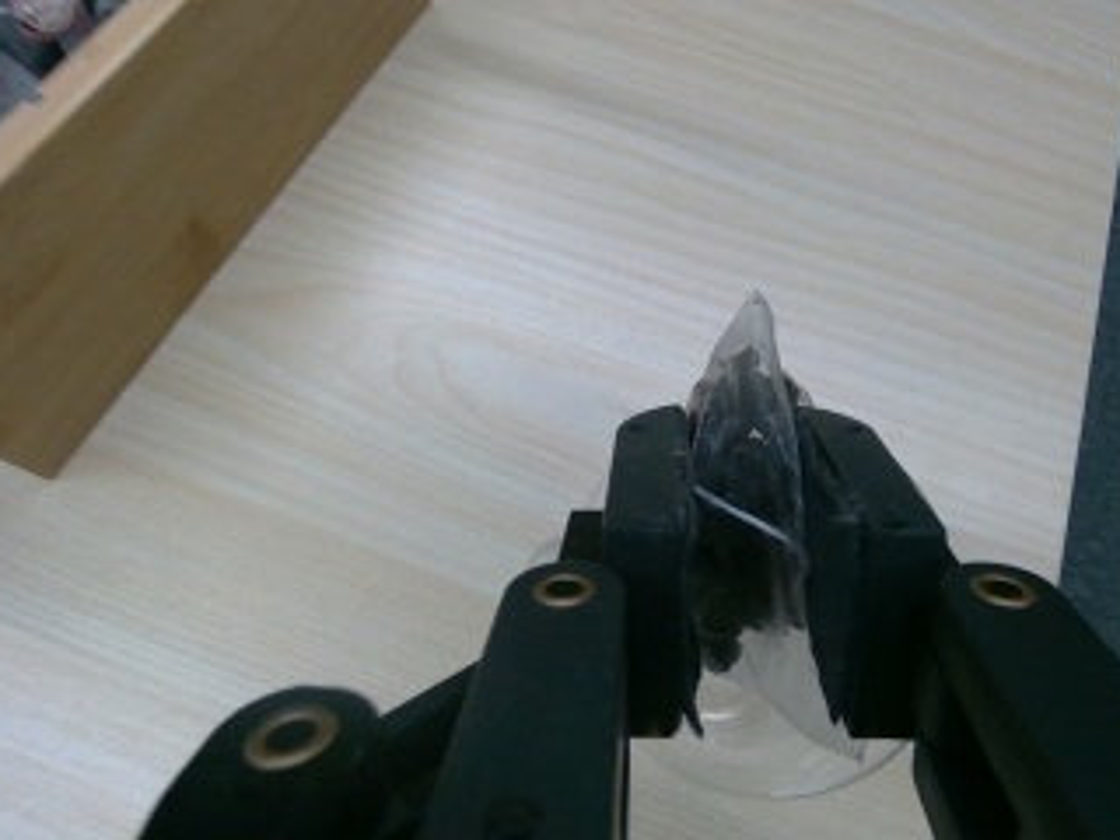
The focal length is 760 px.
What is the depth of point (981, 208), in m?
0.297
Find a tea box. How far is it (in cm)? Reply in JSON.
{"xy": [124, 194], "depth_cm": 21.3}
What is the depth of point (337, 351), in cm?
25.1
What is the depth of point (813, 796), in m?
0.206
